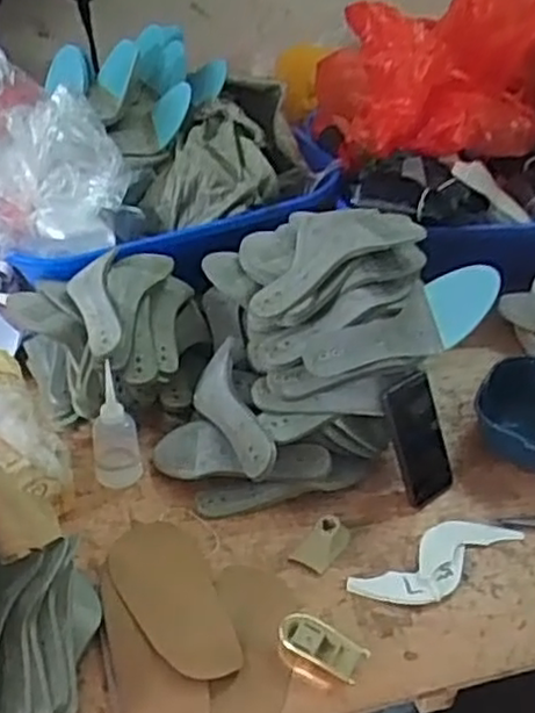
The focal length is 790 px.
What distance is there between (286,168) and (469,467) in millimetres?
576

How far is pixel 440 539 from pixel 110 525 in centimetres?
41.5

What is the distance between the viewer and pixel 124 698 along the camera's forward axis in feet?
2.510

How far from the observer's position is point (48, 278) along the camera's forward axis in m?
1.196

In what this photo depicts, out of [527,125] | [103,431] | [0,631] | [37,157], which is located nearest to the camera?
[0,631]

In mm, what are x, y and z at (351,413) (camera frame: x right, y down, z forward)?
(104, 76, 1021)

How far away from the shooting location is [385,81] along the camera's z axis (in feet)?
4.160

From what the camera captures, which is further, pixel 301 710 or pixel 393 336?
pixel 393 336

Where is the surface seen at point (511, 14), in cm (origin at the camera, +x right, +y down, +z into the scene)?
(36.6, -51.4, 135.0)

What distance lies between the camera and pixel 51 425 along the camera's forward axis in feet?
3.647

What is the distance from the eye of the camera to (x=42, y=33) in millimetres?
1646

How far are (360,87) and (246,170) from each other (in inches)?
14.42

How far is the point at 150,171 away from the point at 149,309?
0.302 metres

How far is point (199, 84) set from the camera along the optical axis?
135.5 centimetres

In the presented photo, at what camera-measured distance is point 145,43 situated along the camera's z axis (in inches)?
52.99

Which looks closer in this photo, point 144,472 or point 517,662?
point 517,662

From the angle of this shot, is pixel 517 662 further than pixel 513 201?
No

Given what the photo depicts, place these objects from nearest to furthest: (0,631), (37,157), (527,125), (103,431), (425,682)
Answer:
(0,631) < (425,682) < (103,431) < (37,157) < (527,125)

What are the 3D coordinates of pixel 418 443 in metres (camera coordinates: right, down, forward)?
(0.301, 0.180, 1.624)

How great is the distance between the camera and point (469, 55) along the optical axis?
1.328 metres

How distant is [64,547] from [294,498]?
0.324 metres

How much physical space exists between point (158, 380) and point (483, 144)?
64.6cm

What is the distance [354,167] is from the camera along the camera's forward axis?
4.619 ft
